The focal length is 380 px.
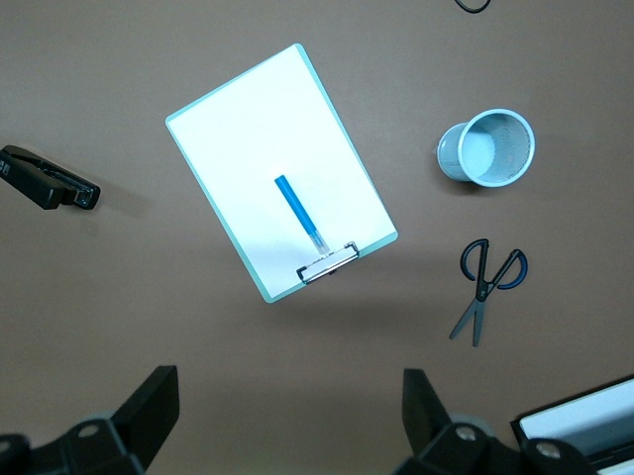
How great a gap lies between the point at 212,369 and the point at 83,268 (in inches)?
9.90

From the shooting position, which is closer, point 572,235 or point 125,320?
point 572,235

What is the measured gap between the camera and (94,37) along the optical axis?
0.54 metres

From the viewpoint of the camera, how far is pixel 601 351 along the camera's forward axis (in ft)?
1.88

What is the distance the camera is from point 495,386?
0.59 meters

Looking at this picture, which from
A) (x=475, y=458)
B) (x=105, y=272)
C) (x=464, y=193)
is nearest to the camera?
(x=475, y=458)

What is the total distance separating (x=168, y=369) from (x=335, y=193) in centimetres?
43.2

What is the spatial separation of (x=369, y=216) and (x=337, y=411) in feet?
1.02

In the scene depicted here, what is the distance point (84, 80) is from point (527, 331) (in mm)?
746

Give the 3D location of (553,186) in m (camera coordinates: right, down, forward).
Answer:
(0.333, -0.075, 0.542)

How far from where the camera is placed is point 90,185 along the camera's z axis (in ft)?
1.82

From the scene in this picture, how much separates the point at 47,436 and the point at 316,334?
48.1cm

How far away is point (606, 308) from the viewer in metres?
0.56

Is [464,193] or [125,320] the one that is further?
[125,320]

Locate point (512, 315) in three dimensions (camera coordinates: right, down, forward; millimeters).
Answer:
(289, 114, 570)

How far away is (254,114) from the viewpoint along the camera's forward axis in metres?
0.54

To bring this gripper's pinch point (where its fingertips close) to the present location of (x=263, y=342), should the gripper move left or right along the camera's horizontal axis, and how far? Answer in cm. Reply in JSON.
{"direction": "left", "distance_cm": 7.6}

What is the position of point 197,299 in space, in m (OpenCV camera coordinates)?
(-0.186, 0.092, 0.584)

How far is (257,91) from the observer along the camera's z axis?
537 millimetres

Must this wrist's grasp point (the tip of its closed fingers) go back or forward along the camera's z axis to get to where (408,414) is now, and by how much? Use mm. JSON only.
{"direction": "back", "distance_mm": 24}

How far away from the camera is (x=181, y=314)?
23.16 inches

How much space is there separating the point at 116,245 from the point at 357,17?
0.48m

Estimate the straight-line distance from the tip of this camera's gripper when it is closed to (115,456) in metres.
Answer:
0.08

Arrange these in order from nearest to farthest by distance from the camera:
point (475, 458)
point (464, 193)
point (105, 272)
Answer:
point (475, 458)
point (464, 193)
point (105, 272)

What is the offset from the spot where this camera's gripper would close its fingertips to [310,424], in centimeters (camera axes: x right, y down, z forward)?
(-0.3, 23.4, 44.3)

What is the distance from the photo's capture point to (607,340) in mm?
570
